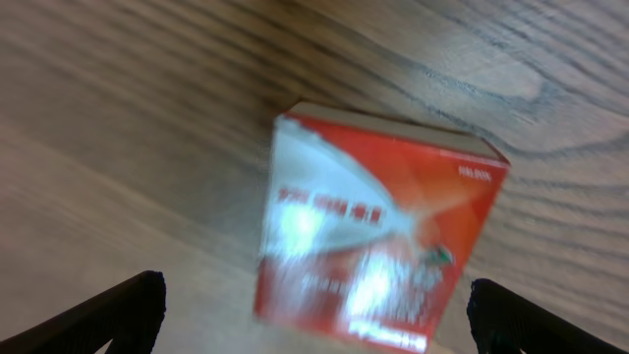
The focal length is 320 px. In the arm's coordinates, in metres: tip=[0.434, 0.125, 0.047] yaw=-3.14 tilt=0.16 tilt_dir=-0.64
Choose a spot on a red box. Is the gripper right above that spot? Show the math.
Red box: pixel (383, 191)
Spot straight below the gripper: (320, 250)
Offset right in the image: about 0.020 m
Offset up in the image: about 0.025 m
Image right, in the arm's axes = (cos(yaw), sin(yaw)) = (cos(-3.14), sin(-3.14)) = (-1.000, -0.002)
Image up, in the arm's axes = (-sin(yaw), cos(yaw)) = (0.002, -1.000)
Move = offset right * image right + offset up * image up = 0.020 * (-1.000, -0.002) + 0.025 * (0.002, -1.000) = (-0.020, -0.025) m
Goal = tip + move = (0.434, 0.125) + (-0.020, -0.025) = (0.414, 0.100) m
Distance to move = sqrt((-0.020)^2 + (-0.025)^2) = 0.032 m
Lined up (within 0.02 m)? 0.032 >= 0.02, so no
